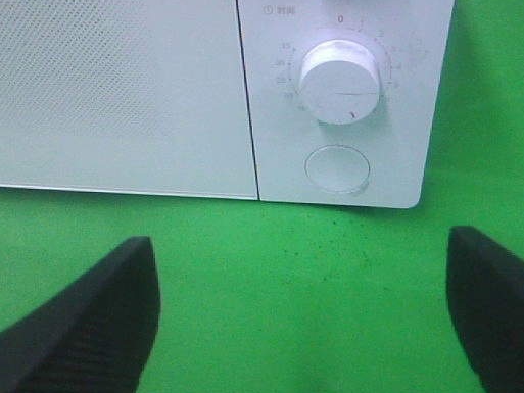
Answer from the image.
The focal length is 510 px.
The estimated width of the round button near (337, 168) is three centimetres.
